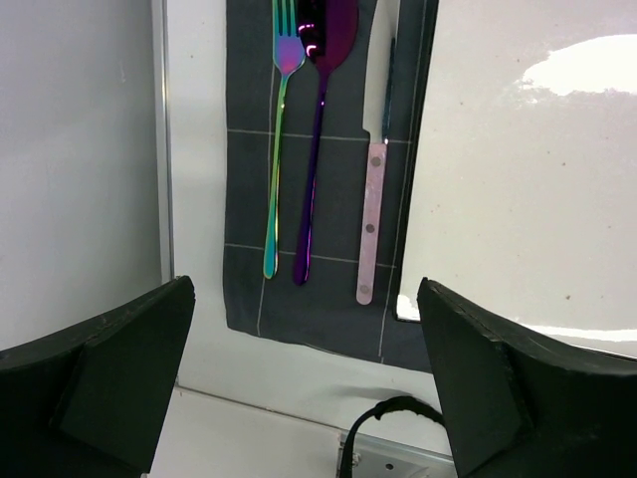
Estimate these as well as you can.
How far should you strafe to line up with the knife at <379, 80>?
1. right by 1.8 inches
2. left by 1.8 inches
1

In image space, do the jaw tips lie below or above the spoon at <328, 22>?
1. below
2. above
1

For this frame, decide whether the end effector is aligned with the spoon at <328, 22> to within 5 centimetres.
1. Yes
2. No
1

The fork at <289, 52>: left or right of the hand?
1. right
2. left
2

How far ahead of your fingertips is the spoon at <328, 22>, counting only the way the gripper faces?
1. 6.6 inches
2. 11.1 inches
1

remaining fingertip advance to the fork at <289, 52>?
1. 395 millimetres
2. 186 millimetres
2

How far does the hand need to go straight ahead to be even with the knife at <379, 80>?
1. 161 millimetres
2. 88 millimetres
1

